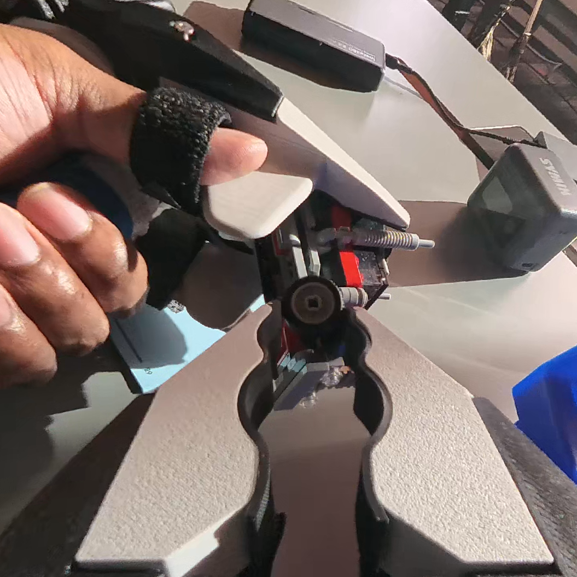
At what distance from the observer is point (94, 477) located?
7.4 centimetres

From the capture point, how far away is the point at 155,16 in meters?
0.163

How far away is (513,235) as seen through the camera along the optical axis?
12.21 inches

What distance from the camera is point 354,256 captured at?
17.7cm

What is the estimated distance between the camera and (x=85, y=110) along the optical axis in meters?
0.140

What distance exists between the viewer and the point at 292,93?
0.393 metres

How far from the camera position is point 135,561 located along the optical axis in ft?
0.196

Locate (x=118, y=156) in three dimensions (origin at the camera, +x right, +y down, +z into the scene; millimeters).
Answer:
(-51, -38, 147)

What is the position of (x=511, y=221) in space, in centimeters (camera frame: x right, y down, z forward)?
(16.1, -4.5, 31.5)

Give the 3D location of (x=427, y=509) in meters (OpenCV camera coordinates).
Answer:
(0.023, 0.036, 0.066)

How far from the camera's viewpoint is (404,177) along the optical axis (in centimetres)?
36.7

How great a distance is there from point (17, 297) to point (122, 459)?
0.234ft

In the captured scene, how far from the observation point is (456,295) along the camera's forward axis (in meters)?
0.297

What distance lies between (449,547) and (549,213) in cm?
28.5
